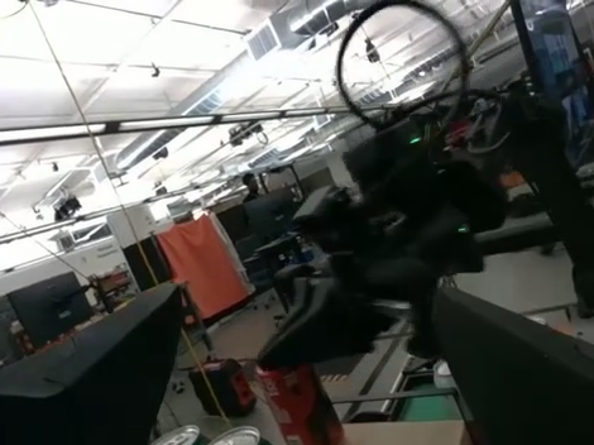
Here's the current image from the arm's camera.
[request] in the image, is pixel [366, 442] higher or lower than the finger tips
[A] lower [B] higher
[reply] A
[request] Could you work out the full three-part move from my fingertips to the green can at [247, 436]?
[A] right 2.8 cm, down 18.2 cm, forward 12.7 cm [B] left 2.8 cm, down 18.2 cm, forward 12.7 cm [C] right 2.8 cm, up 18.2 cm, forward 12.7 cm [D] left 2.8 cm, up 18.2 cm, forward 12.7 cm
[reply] B
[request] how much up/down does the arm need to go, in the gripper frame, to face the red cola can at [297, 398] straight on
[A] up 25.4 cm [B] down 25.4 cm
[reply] B
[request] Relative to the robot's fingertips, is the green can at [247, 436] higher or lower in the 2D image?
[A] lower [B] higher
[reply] A
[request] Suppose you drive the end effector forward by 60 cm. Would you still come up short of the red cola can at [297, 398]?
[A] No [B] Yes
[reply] A
